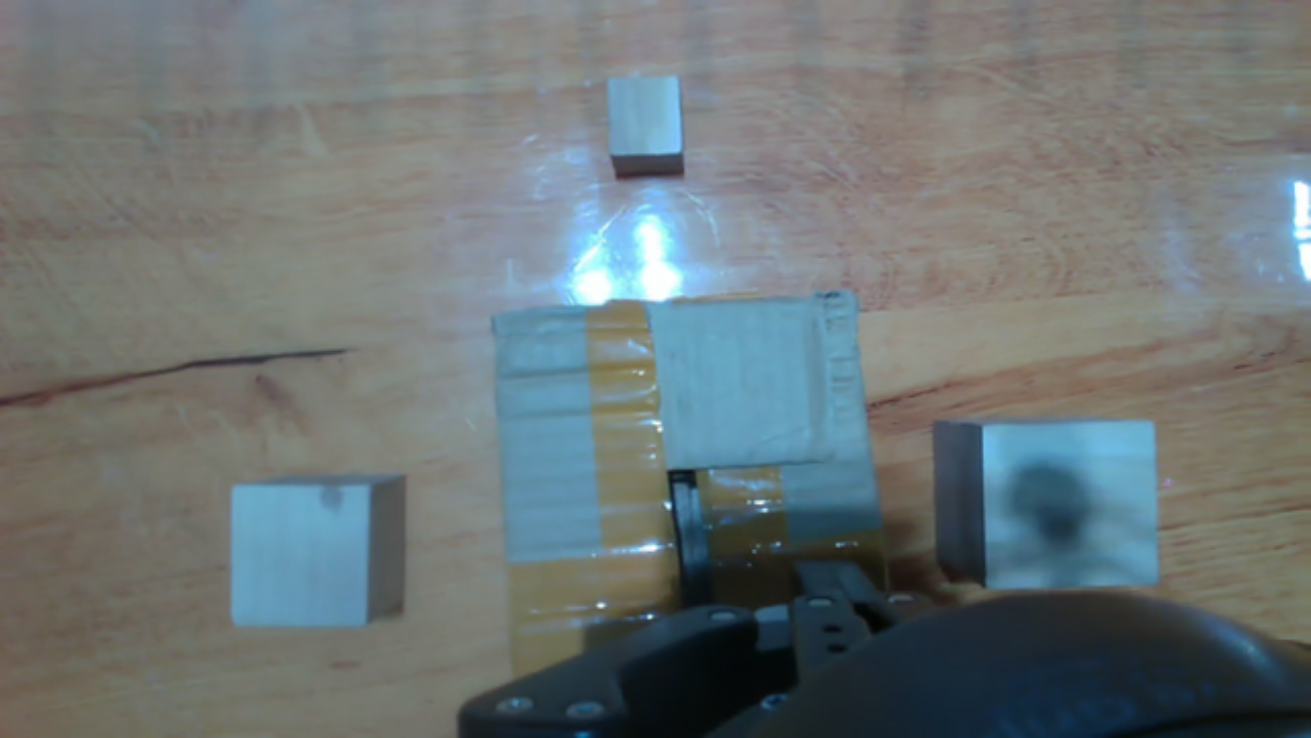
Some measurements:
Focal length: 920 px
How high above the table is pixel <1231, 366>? 0.0 cm
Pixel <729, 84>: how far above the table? 0.0 cm
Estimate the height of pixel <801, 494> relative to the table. 11.2 cm
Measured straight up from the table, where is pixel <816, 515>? 11.2 cm
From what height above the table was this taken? 38.2 cm
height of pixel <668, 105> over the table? 2.9 cm
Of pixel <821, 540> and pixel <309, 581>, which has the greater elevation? pixel <821, 540>
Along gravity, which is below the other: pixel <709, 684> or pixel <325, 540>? pixel <325, 540>
